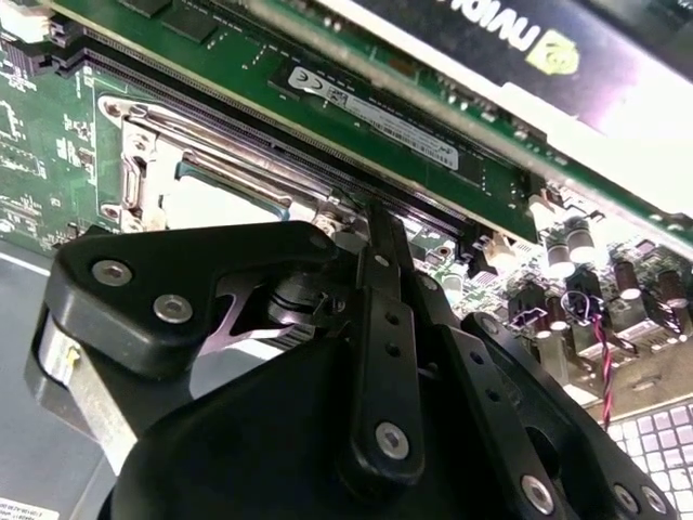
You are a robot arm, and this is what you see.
Would you say the black card at (540,42) sits under 0.079 meters away from the camera?
Yes
I want to know how far the black card at (540,42) is from the frame lever at (217,135). Use metres. Number only.
0.12
Compare the depth of the spot at (454,25) and the spot at (85,135); which is closer to the camera?
spot at (454,25)
Calculate the distance from the spot at (261,354) to the spot at (222,260). Use metres. Number only.
0.17
